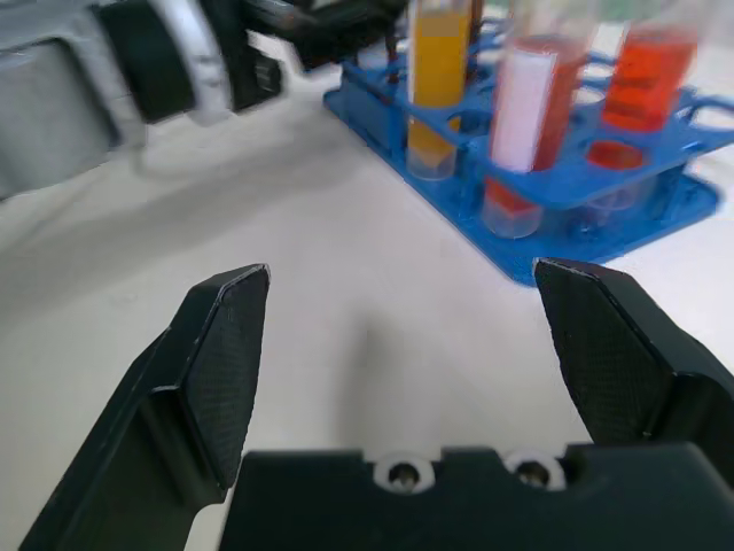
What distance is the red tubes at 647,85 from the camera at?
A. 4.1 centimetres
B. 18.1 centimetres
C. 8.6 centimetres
B.
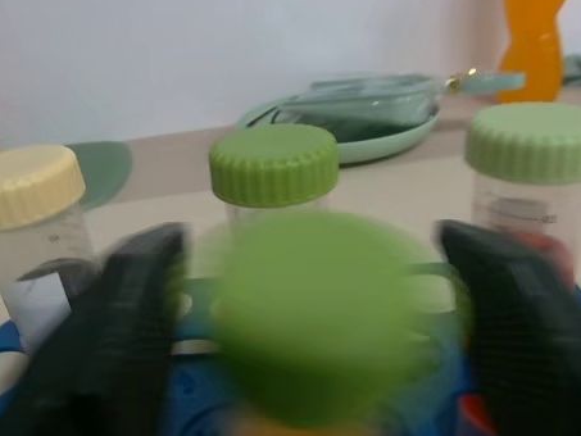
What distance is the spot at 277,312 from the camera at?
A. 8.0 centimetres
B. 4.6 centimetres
A.
